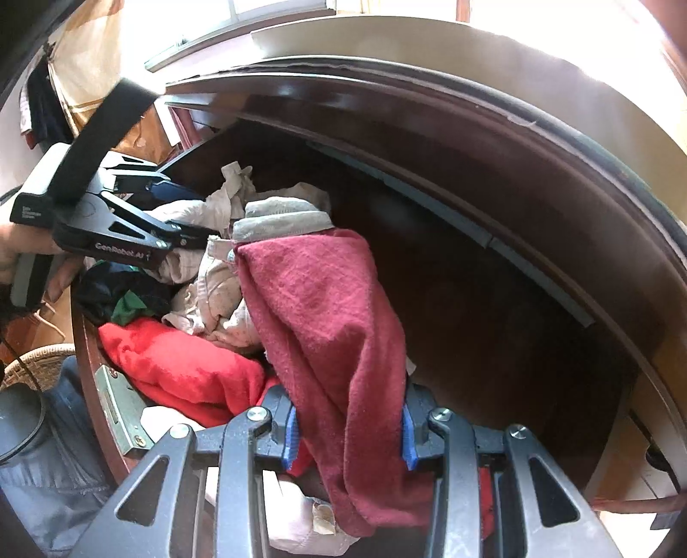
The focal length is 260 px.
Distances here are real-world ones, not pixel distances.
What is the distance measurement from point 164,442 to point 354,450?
51 mm

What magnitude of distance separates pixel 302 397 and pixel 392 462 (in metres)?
0.034

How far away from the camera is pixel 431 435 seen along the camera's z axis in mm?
61

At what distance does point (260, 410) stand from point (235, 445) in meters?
0.015

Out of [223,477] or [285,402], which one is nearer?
[223,477]

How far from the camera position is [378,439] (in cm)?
6.6

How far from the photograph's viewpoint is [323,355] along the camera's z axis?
7.1 centimetres

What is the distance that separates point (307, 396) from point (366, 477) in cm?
3.1

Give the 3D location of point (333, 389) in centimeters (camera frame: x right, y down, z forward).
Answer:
(-0.3, 2.7, 7.2)

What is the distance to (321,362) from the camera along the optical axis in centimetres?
7.2

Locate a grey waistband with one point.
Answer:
(285,225)

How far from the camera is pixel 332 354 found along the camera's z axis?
0.071 meters

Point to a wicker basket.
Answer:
(34,365)

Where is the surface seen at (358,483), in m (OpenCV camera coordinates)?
(0.004, 0.055, 0.064)

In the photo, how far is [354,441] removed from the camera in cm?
6.4

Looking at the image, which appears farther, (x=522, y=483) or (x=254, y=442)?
(x=254, y=442)

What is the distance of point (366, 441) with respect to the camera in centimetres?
6.5

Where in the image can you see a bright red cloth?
[185,368]

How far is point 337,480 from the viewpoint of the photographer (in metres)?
0.069
